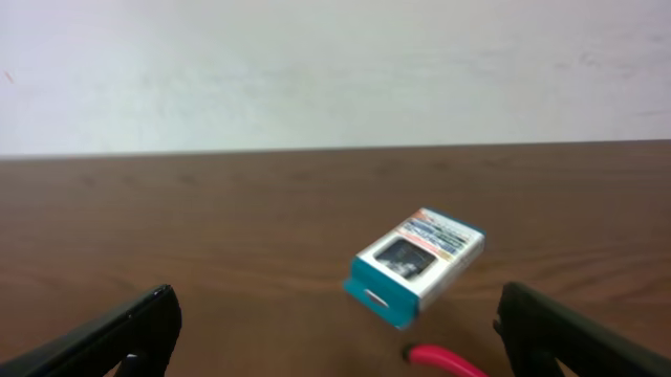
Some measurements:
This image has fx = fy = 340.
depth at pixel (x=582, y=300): 300 mm
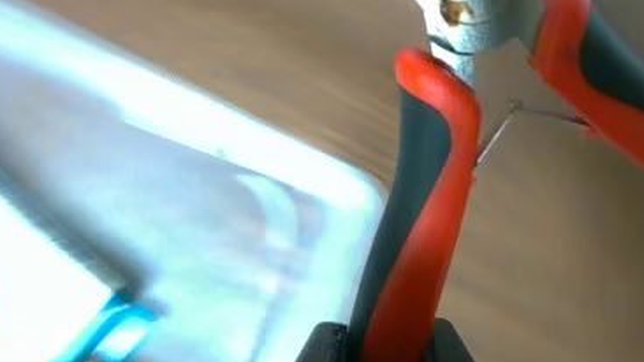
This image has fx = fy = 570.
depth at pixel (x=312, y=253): 292 mm
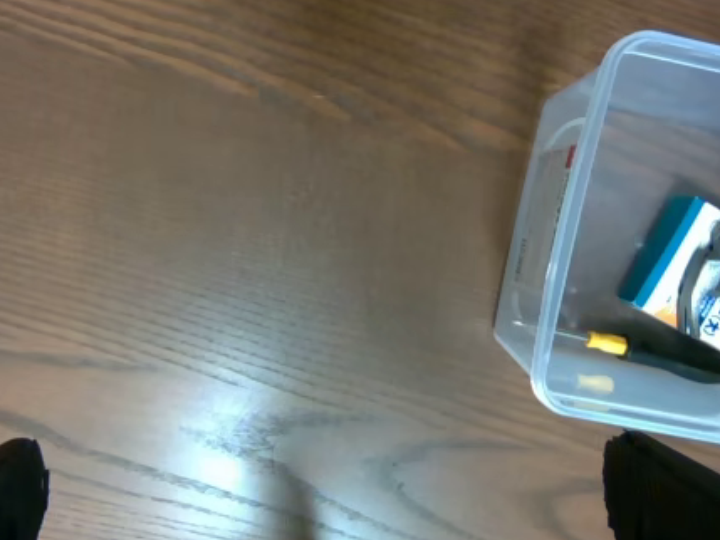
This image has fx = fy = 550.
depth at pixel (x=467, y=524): 376 mm
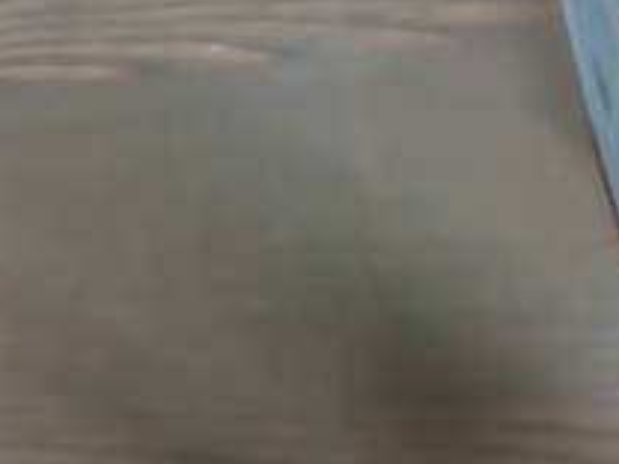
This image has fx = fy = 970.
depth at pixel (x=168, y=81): 403 mm
